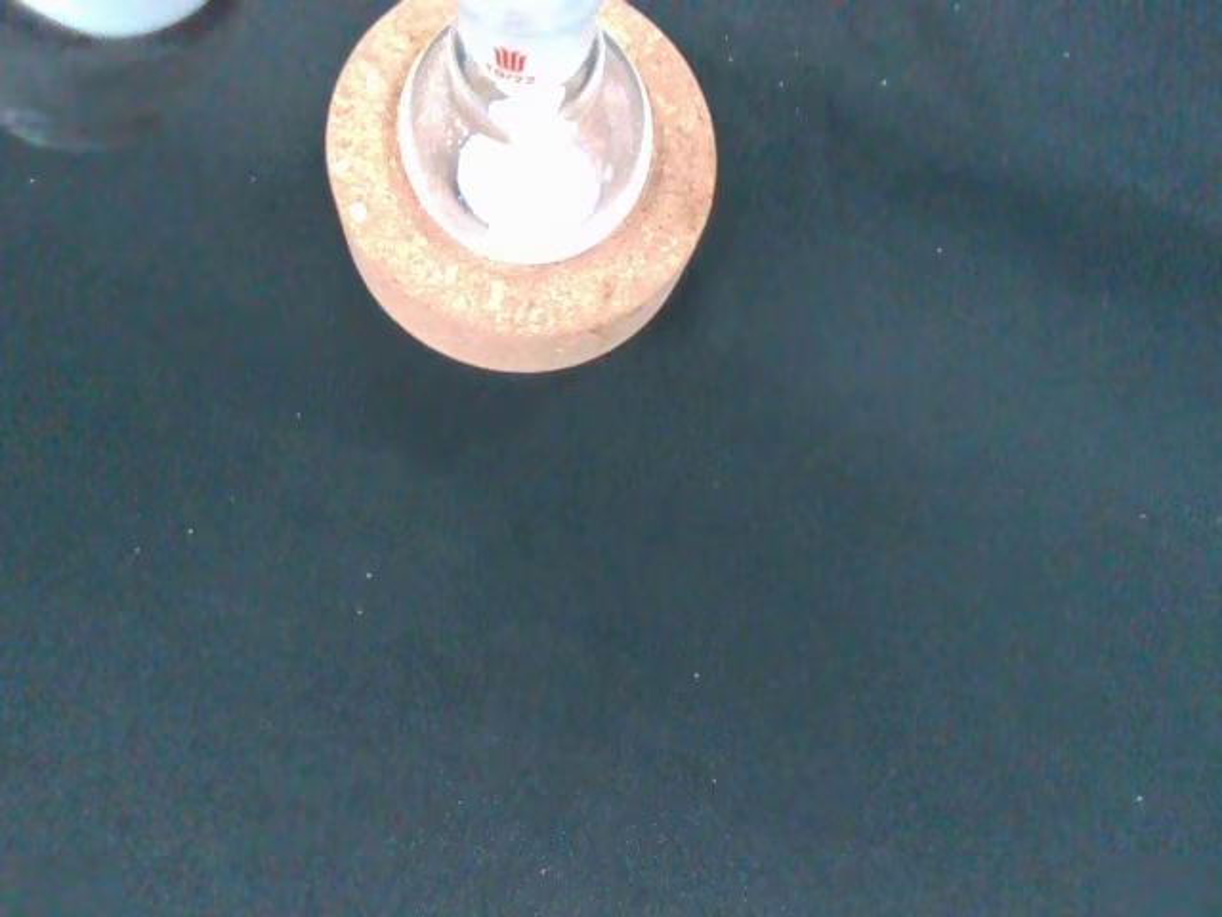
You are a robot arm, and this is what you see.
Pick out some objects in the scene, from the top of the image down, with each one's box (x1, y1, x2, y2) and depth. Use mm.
- clear glass container: [399, 0, 653, 264], 208 mm
- clear glass container: [0, 0, 241, 153], 256 mm

